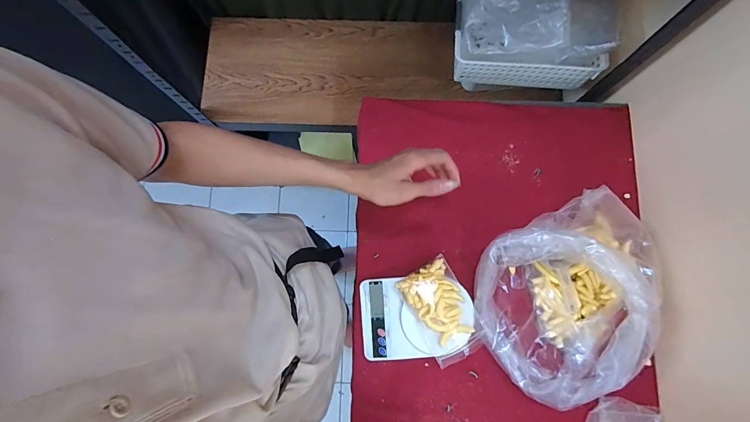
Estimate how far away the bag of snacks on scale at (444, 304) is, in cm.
55.3
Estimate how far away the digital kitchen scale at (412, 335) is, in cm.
57.4
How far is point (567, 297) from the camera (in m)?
0.452
